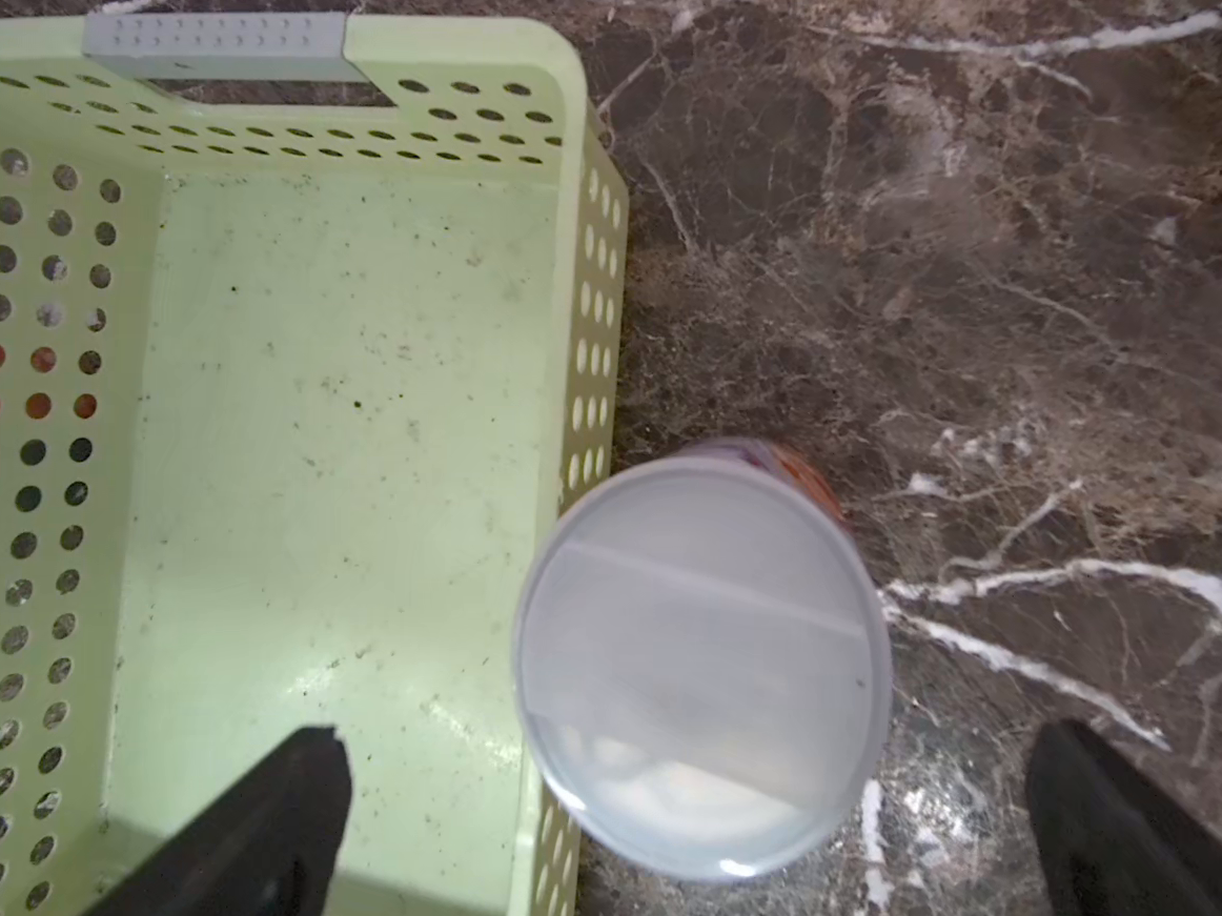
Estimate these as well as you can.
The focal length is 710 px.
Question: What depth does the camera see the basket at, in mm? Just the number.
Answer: 228

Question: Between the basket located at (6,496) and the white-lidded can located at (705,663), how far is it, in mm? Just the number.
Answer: 247

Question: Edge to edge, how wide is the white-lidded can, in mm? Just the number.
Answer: 66

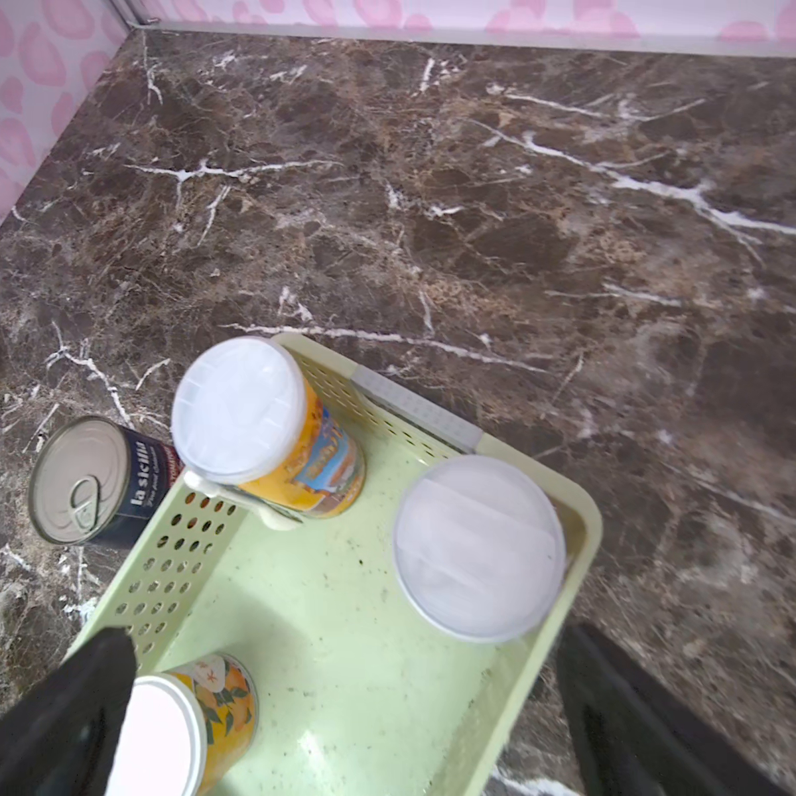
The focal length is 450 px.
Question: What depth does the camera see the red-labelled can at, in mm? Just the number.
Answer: 270

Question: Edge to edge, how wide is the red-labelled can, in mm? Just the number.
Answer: 84

